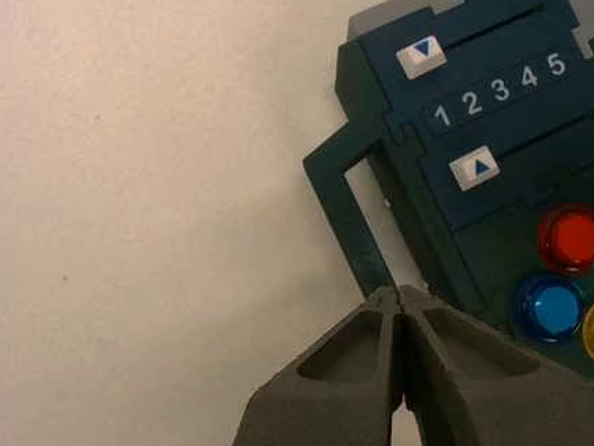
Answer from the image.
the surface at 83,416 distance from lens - 35.5 cm
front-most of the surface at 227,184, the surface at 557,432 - The surface at 557,432
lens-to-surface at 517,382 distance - 8.5 cm
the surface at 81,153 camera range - 36.2 cm
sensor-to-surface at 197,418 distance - 35.3 cm
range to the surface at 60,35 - 36.6 cm
